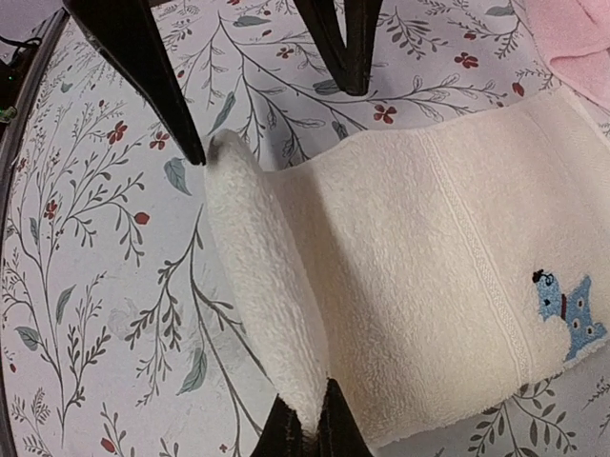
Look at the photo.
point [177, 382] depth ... 13.6 cm
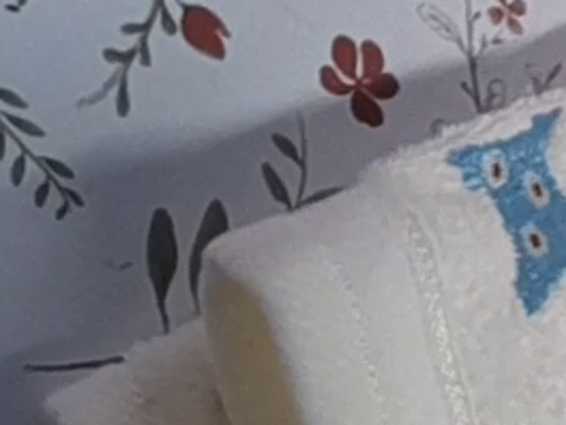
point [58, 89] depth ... 11.2 cm
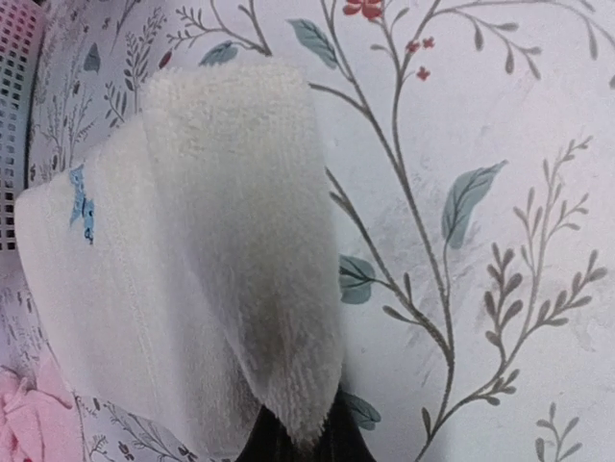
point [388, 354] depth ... 9.0 cm
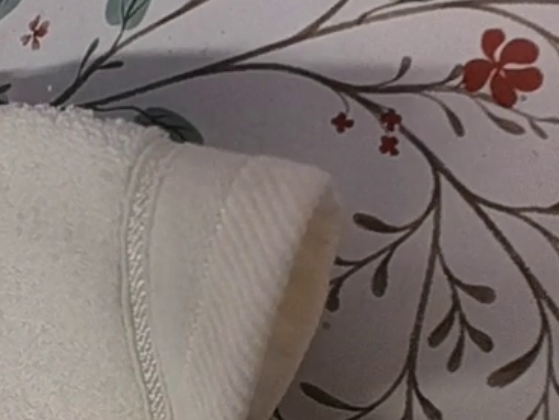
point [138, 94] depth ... 12.1 cm
